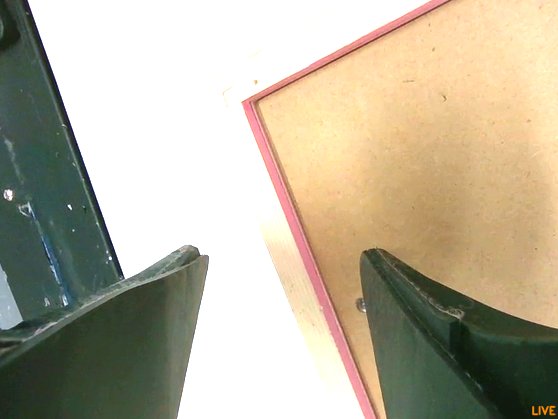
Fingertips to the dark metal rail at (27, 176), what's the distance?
22.2 centimetres
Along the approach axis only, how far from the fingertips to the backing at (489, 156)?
1.9 centimetres
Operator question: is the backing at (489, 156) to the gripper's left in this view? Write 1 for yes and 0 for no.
0
